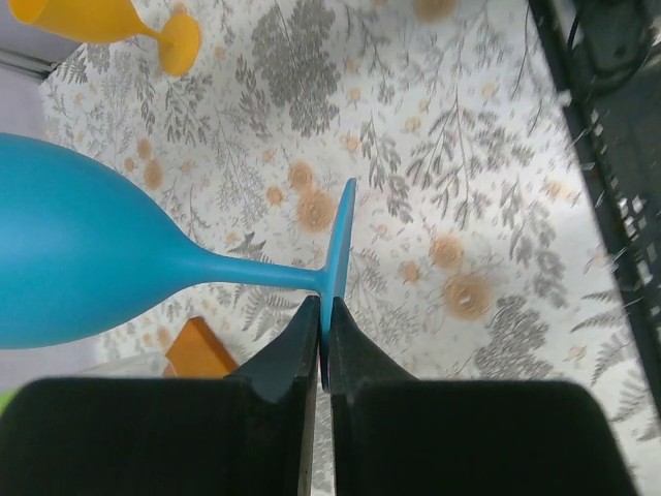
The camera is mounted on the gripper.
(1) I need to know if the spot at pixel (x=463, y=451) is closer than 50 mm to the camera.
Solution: yes
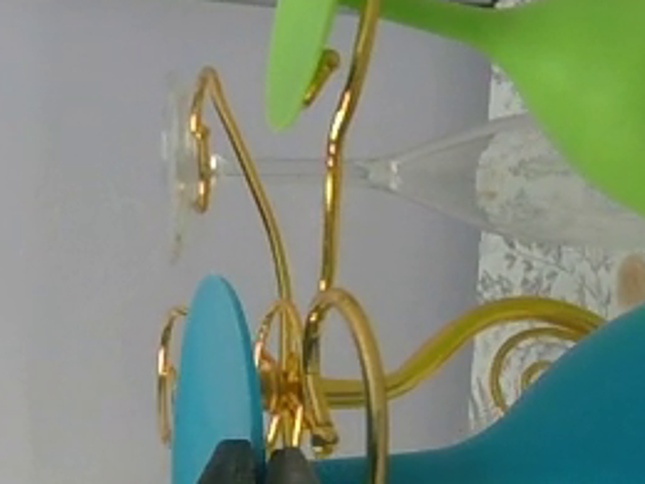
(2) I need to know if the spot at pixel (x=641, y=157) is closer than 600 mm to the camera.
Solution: yes
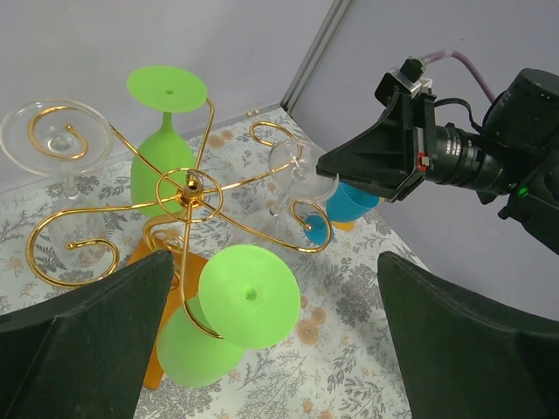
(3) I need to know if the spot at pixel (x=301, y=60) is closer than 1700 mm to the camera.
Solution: yes
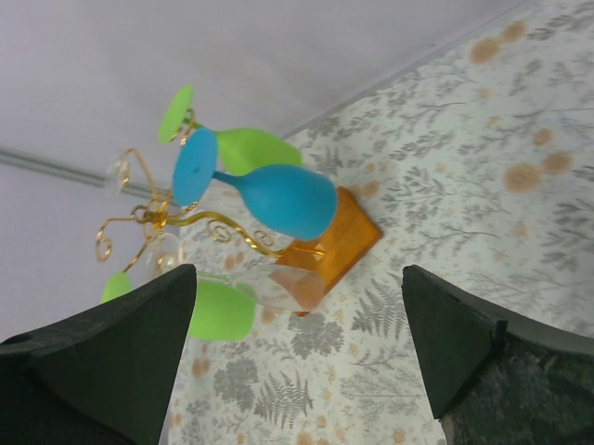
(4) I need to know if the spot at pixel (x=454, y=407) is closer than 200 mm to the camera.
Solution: yes
